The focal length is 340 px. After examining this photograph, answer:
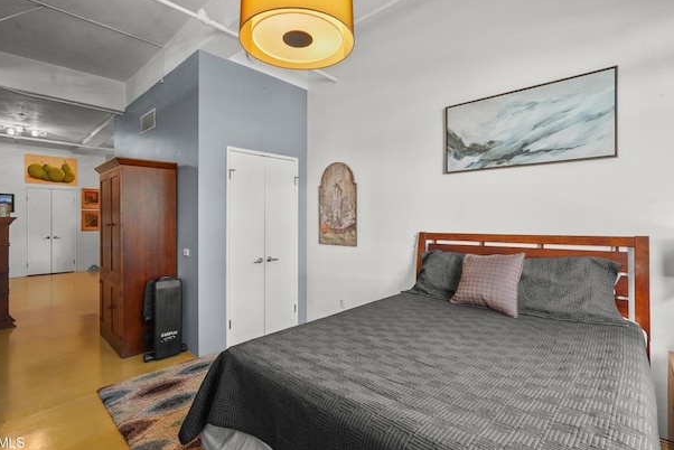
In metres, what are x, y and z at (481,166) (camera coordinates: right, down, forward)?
(1.22, -0.49, 2.84)

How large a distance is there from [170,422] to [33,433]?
0.89 metres

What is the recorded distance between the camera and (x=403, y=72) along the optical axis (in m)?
3.35

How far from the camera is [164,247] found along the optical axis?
12.3 feet

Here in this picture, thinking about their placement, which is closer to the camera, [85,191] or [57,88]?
[57,88]

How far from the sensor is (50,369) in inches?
126

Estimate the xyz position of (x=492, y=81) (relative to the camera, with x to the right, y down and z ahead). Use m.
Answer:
(1.28, -1.18, 2.78)

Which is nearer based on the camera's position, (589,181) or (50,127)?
(589,181)

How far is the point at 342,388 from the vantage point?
1268mm

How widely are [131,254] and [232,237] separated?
3.37 feet

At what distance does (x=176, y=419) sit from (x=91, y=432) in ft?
1.77

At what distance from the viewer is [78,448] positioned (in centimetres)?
212

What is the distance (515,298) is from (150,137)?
450cm

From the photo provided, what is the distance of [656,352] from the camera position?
84.0 inches

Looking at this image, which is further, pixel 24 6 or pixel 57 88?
pixel 57 88

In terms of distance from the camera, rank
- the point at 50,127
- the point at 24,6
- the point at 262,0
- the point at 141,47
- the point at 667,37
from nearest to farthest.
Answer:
1. the point at 262,0
2. the point at 667,37
3. the point at 24,6
4. the point at 141,47
5. the point at 50,127

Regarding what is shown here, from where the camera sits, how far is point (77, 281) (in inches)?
305

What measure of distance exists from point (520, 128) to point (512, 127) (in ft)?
0.20

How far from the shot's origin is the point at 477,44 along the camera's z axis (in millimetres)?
2837

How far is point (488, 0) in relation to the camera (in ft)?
9.08

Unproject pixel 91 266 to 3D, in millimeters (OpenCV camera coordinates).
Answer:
(-6799, 1160, 9265)

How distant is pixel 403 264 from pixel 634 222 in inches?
70.4

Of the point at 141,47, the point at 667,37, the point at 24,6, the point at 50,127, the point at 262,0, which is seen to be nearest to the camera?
the point at 262,0
